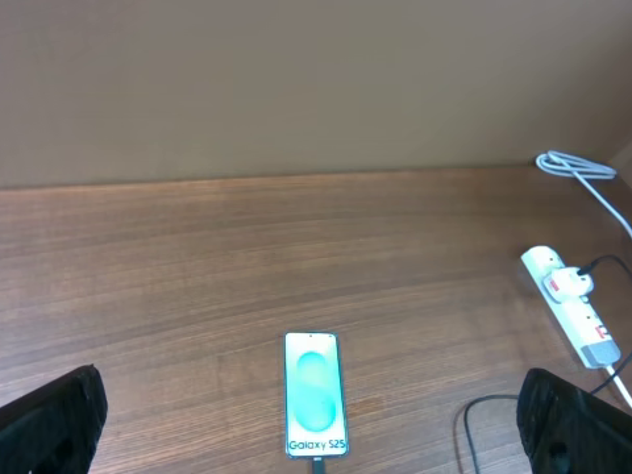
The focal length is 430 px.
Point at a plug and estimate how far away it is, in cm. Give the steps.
Position in the image: (568, 285)
Endpoints: (546, 290), (589, 276)
Size in the image = sqrt((589 - 546)**2 + (290 - 276)**2) = 45 px
Actual size ~ 6.6 cm
Distance = focal length * actual size / size in the image = 430 * 6.6 / 45 = 63.1 cm
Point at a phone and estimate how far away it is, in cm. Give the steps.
Position in the image: (315, 410)
Endpoints: (286, 396), (343, 394)
Size in the image = sqrt((343 - 286)**2 + (396 - 394)**2) = 57 px
Actual size ~ 6.8 cm
Distance = focal length * actual size / size in the image = 430 * 6.8 / 57 = 51.3 cm
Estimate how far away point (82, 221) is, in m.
0.57
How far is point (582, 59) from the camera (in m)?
0.68
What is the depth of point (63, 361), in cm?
46.4
